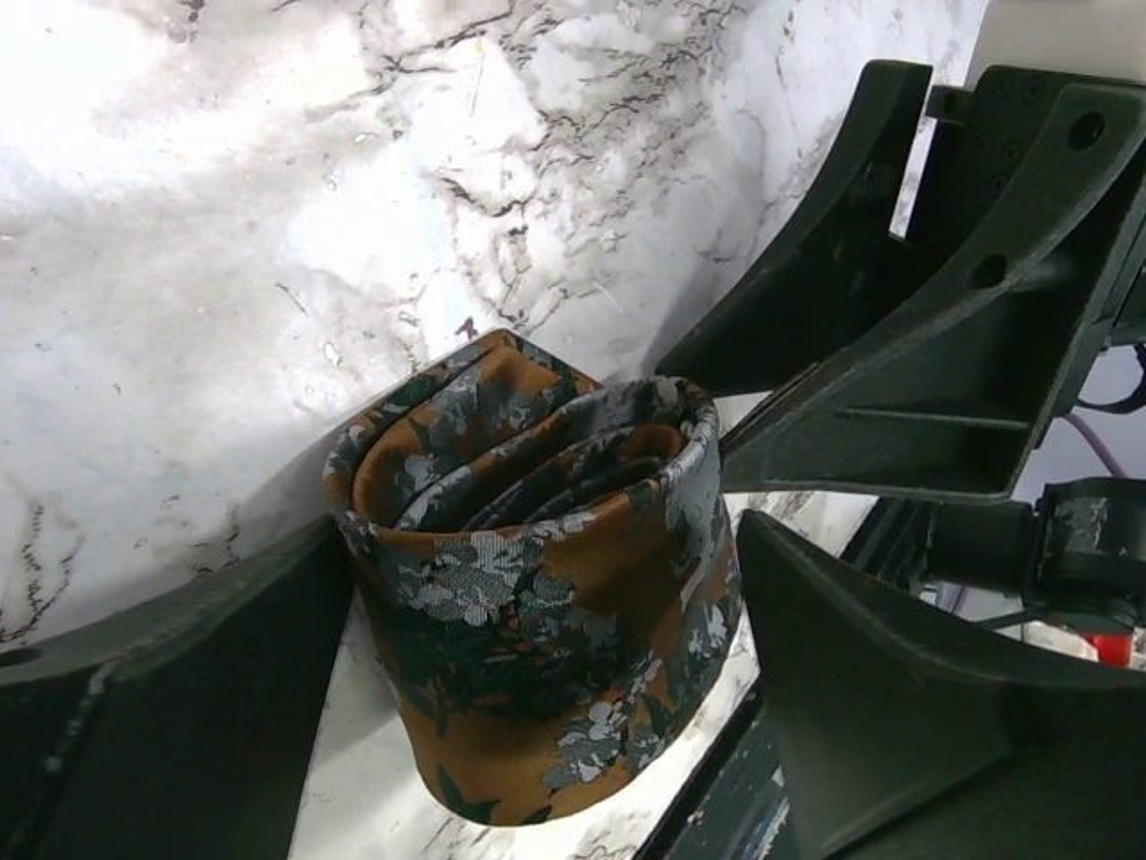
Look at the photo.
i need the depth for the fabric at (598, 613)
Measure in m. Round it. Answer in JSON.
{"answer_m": 0.13}
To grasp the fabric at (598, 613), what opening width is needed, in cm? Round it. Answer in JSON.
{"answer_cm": 8}
